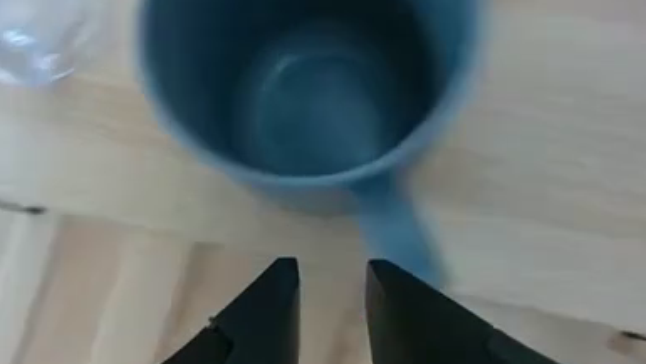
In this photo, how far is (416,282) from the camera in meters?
0.09

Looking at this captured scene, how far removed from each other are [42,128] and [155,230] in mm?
70

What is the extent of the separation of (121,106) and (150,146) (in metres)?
0.02

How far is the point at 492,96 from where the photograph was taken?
0.22 m

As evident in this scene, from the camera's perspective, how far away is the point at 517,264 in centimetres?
20.6

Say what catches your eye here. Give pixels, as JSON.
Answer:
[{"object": "mug", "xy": [311, 39]}]

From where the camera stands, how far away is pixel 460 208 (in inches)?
8.29

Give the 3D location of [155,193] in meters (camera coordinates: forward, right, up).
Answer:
(0.219, -0.069, -0.005)

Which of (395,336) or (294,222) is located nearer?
(395,336)

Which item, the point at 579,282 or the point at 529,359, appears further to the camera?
the point at 579,282

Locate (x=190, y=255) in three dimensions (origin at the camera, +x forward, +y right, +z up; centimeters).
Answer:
(36.0, -9.0, -5.0)

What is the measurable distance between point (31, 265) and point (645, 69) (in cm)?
37.6

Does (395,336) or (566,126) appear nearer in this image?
(395,336)

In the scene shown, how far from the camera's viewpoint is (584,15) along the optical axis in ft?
0.73

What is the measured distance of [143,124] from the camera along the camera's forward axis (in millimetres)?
225

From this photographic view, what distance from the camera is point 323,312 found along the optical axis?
34.7 centimetres

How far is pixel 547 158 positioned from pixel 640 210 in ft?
0.12

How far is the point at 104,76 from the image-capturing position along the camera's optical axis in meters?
0.23
